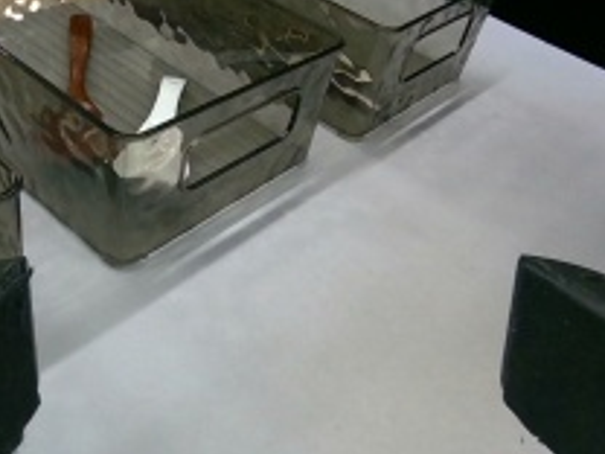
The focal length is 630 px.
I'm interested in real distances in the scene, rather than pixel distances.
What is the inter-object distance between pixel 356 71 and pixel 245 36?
6.9 centimetres

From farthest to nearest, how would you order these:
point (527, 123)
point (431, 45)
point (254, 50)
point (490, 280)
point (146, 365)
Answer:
point (527, 123)
point (431, 45)
point (254, 50)
point (490, 280)
point (146, 365)

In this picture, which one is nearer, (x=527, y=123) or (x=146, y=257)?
(x=146, y=257)

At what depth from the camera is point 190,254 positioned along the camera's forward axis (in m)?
0.31

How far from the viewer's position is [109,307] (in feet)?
0.89

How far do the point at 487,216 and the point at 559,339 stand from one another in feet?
1.00

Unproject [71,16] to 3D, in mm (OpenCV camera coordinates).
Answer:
(-162, -148, 429)

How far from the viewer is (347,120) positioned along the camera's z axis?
1.330ft

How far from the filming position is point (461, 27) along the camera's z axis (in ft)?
1.46

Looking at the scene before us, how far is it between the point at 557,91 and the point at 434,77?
0.422ft

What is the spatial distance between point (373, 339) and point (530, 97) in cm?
29.6

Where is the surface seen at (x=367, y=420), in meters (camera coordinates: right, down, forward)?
(0.026, 0.080, 0.262)

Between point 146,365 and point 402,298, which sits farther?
point 402,298

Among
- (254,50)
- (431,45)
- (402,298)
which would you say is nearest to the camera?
(402,298)

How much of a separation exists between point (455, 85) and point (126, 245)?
31.2 cm

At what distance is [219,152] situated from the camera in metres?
0.37

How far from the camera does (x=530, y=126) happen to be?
475mm

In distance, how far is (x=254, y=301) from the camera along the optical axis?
0.965ft

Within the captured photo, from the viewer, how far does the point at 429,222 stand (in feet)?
1.20

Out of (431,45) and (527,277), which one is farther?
(431,45)

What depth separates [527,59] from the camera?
0.56 metres

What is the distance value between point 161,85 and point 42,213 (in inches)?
4.78

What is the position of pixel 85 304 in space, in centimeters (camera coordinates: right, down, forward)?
(-9.6, 3.4, 26.8)
